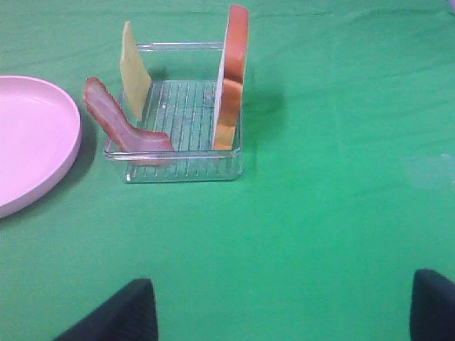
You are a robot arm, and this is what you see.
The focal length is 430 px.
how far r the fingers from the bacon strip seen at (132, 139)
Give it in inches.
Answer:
About 15.5 in.
